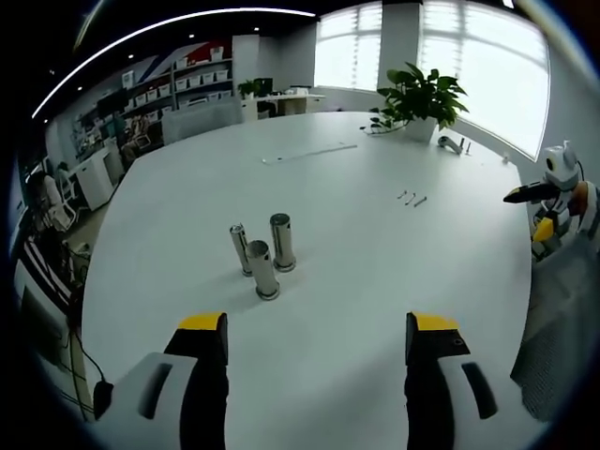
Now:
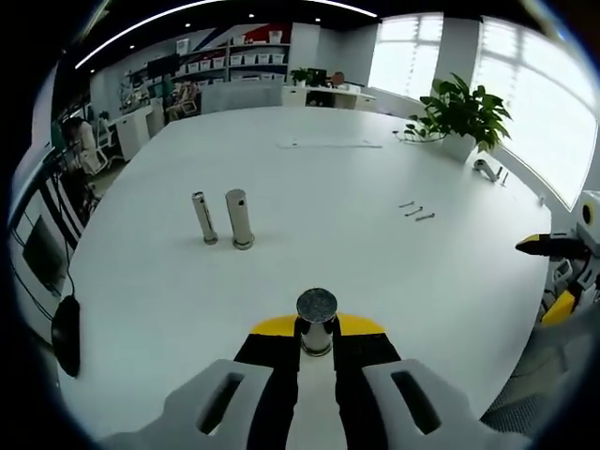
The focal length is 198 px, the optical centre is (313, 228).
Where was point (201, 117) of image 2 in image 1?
[166, 148]
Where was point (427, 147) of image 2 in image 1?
[394, 136]
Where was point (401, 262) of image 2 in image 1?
[419, 244]
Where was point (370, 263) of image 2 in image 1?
[398, 252]
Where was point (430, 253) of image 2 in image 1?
[436, 231]
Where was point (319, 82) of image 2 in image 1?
[266, 92]
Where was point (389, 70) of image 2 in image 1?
[333, 66]
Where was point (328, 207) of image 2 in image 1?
[341, 213]
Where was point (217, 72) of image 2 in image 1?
[165, 100]
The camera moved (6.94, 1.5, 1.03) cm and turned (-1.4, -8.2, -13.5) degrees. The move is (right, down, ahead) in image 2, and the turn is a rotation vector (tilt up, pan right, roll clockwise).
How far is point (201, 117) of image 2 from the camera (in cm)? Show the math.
Match in image 1: (166, 148)
Lens distortion: too large to triangulate
Depth: about 69.5 cm
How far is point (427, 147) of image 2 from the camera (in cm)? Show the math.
Match in image 1: (394, 136)
Lens distortion: too large to triangulate
Depth: about 64.1 cm
